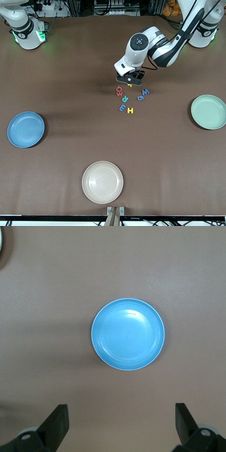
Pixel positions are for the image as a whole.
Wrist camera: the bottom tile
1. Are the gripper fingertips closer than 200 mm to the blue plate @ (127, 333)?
No
